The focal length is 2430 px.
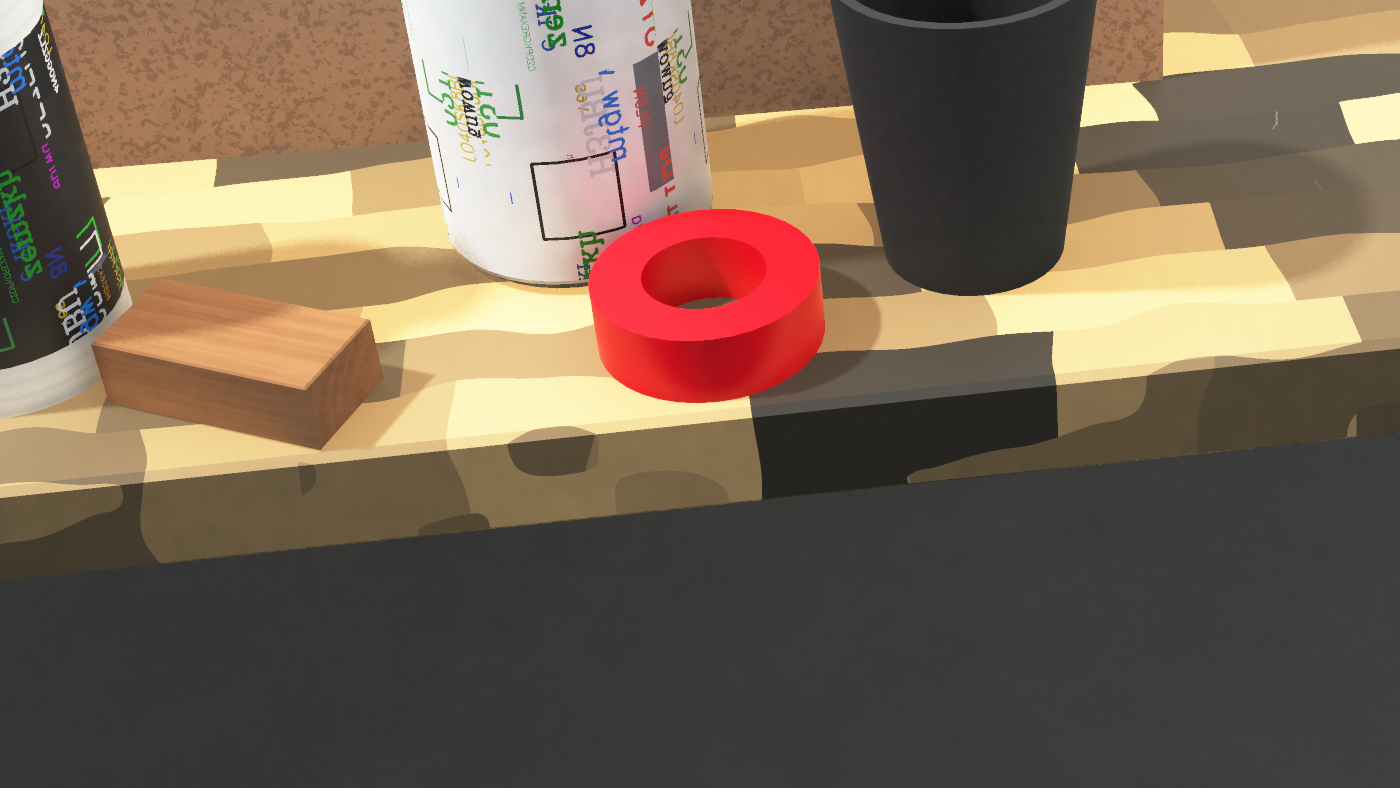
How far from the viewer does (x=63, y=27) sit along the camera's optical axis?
69.4 centimetres

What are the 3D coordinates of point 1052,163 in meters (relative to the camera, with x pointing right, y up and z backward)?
(0.088, 0.057, -0.604)

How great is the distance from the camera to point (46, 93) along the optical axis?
23.39 inches

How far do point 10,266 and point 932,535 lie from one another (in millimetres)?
982

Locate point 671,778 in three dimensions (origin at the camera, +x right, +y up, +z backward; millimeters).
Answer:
(-16, -218, -1379)

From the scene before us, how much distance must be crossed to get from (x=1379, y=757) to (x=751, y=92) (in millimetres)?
782

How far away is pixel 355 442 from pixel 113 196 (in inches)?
6.06

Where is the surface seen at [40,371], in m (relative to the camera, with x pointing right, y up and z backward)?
(-0.169, 0.006, -0.620)

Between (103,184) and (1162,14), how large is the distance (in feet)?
1.021

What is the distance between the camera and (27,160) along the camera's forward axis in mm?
593

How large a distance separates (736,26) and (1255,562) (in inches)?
34.32

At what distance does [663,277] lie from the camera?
62.6cm

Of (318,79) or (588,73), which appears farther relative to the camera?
(318,79)

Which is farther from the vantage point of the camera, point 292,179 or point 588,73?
point 292,179

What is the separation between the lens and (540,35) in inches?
23.47

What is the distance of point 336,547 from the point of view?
1574 mm

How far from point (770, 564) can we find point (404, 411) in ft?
3.020

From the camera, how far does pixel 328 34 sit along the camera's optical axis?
2.278 feet

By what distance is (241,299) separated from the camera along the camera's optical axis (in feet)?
2.041

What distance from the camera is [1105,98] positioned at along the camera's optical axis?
2.282 ft

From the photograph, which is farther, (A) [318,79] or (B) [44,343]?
(A) [318,79]
